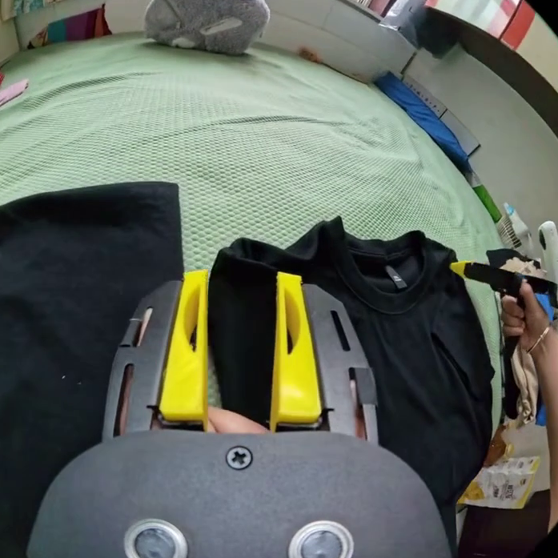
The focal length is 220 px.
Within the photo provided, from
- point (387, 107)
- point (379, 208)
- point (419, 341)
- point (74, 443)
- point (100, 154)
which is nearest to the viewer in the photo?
point (74, 443)

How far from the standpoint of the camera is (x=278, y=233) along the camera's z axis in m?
0.26

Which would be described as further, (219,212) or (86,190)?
(219,212)

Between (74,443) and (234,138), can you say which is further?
(234,138)

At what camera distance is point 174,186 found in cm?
20.2

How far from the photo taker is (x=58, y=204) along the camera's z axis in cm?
13.4

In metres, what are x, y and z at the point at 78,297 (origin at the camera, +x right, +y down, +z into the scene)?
(-0.152, 0.013, 0.128)

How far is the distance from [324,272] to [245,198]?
0.13 metres

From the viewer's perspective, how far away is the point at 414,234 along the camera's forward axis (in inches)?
13.57

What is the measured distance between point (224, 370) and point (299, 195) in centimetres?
24.1

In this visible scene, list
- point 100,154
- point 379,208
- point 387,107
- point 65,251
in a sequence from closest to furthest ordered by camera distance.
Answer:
point 65,251 < point 100,154 < point 379,208 < point 387,107

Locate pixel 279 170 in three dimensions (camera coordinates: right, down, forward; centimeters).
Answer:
(0.4, -15.9, 31.1)

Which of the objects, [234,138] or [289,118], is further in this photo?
[289,118]

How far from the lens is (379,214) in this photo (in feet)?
1.19

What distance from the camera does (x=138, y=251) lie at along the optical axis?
16.2cm

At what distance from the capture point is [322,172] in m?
0.35

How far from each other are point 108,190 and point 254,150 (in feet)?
0.74

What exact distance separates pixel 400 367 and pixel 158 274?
29.7cm

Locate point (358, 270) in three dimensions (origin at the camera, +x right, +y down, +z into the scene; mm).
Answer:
(96, -11, 268)

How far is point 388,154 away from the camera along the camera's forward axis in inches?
20.47

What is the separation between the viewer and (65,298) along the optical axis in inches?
4.81

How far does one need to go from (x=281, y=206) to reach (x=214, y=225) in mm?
94

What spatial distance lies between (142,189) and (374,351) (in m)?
0.30
